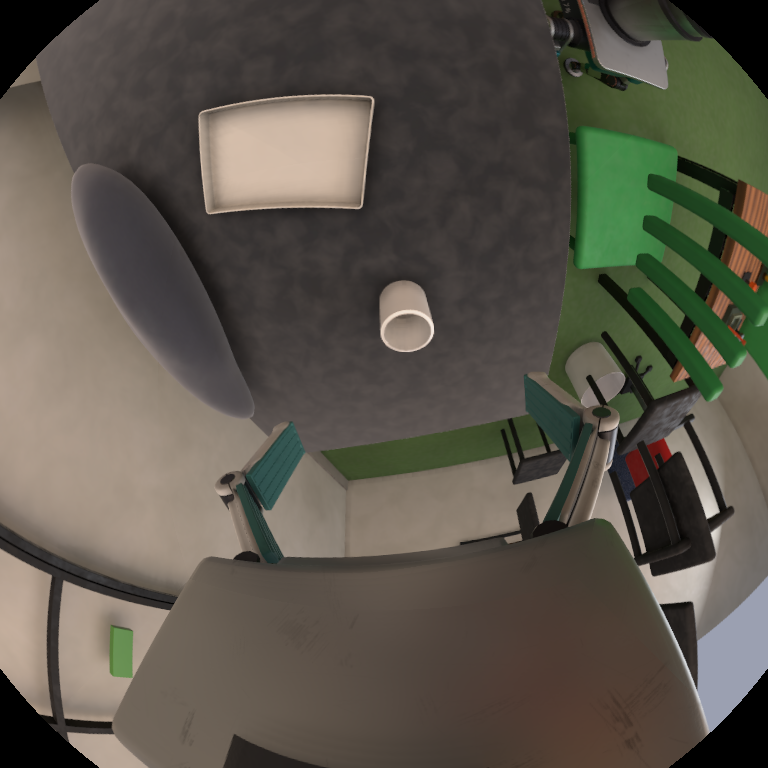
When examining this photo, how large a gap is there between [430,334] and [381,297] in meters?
0.120

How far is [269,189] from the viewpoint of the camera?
363 mm

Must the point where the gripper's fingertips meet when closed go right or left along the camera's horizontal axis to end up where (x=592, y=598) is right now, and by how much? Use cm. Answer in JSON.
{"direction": "right", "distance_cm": 1.7}

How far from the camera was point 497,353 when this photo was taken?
2.161 feet

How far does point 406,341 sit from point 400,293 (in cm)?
9.2

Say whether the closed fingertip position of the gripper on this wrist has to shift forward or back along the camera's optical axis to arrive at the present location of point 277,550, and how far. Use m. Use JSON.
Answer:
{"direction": "back", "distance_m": 0.079}

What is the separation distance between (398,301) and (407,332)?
0.299ft

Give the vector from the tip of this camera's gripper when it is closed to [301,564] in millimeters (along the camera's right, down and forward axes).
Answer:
(-34, 22, -115)

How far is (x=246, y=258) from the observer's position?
45.6cm

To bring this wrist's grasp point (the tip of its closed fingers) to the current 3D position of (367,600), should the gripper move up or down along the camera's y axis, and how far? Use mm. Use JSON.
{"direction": "down", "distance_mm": 18}

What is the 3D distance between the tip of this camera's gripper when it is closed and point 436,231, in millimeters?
396

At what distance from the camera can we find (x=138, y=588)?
0.555 meters

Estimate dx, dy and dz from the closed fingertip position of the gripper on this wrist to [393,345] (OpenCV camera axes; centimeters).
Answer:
(0.2, -8.8, 33.8)

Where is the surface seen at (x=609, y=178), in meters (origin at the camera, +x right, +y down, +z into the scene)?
(0.679, -0.619, 0.516)

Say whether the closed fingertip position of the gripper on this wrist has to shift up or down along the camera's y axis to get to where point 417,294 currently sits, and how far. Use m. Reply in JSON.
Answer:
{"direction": "up", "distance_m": 0.176}

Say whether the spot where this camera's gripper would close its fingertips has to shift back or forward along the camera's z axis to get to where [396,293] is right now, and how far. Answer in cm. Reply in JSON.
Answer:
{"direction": "forward", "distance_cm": 31.0}

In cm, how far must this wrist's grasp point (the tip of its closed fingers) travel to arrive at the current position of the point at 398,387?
57.1

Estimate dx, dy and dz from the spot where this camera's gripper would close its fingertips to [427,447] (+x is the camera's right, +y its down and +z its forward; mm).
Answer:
(391, 572, 2449)

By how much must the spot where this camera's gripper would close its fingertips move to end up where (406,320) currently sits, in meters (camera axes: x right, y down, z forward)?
(0.031, -0.147, 0.398)

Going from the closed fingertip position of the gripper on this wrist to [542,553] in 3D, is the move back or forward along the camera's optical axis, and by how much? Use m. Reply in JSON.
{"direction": "back", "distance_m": 0.132}
